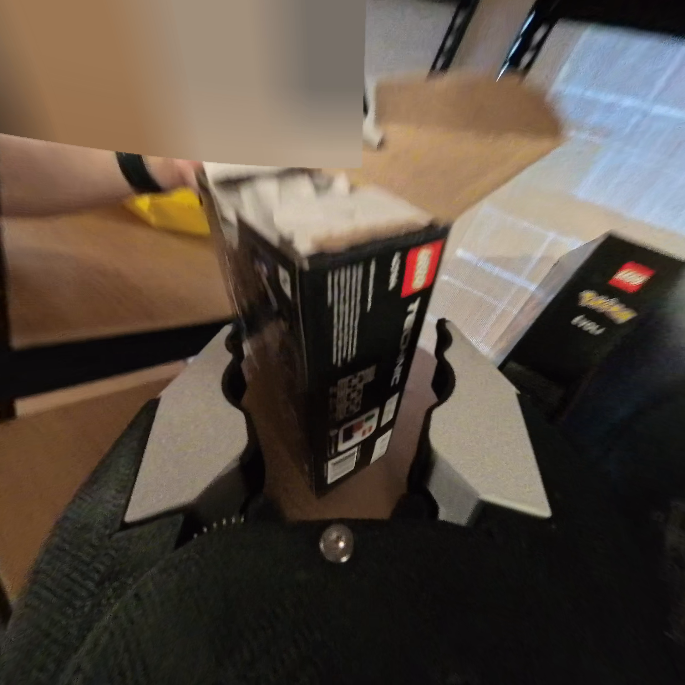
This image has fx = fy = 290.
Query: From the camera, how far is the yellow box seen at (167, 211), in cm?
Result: 57.8
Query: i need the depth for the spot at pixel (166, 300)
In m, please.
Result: 0.364
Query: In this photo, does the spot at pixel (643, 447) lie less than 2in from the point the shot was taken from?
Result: No.
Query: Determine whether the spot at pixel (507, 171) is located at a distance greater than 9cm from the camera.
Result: Yes.
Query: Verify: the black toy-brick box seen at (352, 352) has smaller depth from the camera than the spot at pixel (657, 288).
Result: Yes.
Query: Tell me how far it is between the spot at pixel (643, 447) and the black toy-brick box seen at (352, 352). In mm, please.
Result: 131
